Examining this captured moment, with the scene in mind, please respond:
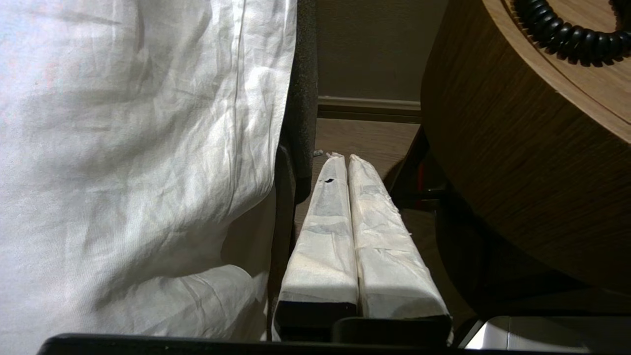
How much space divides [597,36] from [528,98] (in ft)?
0.162

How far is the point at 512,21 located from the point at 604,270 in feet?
0.699

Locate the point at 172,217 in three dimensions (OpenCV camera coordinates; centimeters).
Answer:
(-7.4, 1.8, 16.3)

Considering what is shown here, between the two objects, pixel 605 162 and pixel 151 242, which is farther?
pixel 605 162

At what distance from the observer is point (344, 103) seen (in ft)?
2.848

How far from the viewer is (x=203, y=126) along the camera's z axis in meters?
0.191

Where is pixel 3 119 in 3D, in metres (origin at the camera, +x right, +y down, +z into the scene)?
(-0.117, -0.023, 0.119)

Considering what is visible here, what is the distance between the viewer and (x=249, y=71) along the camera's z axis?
214 millimetres

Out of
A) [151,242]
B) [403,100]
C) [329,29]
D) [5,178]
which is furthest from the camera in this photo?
[403,100]

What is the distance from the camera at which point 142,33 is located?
15.8 centimetres

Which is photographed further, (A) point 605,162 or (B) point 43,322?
(A) point 605,162

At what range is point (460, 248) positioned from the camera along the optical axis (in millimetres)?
739

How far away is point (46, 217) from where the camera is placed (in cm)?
12.3

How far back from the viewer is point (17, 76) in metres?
0.123

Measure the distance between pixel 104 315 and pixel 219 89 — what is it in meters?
0.136

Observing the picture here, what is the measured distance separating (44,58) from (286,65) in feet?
0.423

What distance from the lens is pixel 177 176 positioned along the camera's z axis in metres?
0.171

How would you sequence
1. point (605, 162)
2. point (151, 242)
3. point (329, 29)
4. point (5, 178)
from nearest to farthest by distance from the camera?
point (5, 178)
point (151, 242)
point (605, 162)
point (329, 29)

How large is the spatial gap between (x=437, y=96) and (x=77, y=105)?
316mm

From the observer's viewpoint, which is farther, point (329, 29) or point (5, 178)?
point (329, 29)

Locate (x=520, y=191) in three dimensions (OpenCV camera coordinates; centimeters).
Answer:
(16.6, 0.9, 26.3)

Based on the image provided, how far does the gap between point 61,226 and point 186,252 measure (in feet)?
0.218

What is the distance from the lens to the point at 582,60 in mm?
203
